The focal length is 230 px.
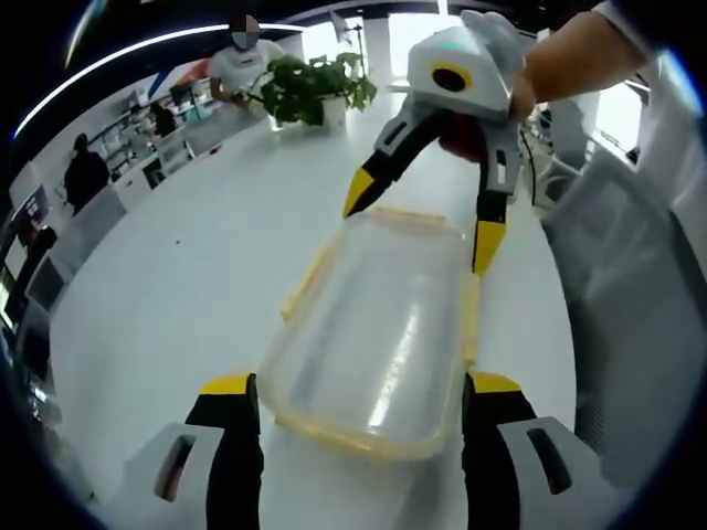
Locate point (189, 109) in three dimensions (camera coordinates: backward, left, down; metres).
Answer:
(-2.400, 2.778, -2.549)

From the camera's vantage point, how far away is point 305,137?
0.649m

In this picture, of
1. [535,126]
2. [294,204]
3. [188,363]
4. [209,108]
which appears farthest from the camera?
[209,108]

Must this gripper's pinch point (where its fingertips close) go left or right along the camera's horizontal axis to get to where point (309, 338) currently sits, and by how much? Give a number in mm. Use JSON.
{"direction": "left", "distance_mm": 36}

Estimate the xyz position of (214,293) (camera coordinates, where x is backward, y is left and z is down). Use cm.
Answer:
(-24.5, 17.6, 3.3)

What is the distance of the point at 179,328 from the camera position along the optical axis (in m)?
0.211

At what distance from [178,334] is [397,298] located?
25.1cm

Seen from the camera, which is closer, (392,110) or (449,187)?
(449,187)

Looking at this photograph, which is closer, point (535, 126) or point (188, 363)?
point (188, 363)

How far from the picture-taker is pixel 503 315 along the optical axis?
19.9cm

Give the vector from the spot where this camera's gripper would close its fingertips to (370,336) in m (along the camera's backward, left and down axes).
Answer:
(-0.051, -0.011, 0.004)

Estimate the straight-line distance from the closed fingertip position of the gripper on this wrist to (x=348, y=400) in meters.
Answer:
0.044

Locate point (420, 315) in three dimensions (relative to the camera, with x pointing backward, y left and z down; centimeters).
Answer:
(-18.5, -5.0, 4.0)

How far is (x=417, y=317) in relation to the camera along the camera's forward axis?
0.184 metres

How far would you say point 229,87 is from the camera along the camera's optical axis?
0.907m

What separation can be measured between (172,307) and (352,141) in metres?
0.553

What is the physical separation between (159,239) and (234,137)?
789mm

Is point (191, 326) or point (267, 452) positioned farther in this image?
point (191, 326)

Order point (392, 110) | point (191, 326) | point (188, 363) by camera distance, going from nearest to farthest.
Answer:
point (188, 363) < point (191, 326) < point (392, 110)

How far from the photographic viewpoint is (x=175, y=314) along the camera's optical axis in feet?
0.740

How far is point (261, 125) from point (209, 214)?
879 mm

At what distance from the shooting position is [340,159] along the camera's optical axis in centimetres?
47.4

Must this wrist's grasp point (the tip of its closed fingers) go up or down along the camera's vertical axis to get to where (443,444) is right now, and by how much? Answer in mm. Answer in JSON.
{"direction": "down", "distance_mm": 75}

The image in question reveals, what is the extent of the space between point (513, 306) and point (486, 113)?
0.184 meters

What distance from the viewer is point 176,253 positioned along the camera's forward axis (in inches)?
12.18

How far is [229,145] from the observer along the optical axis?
784mm

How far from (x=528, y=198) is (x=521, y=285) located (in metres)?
0.233
